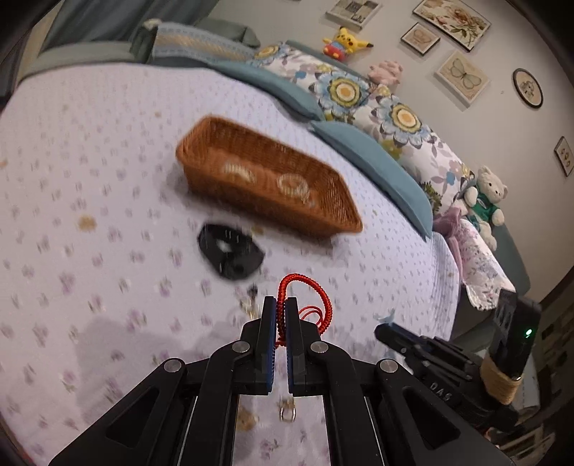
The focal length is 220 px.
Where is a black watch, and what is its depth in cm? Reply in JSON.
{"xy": [231, 256], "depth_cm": 20.1}
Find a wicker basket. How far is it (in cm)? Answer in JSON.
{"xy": [250, 203], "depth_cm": 28.7}
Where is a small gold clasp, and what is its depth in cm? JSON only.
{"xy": [287, 412], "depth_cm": 15.0}
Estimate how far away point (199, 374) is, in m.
0.07
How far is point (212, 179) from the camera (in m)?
0.24
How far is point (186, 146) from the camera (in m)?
0.23
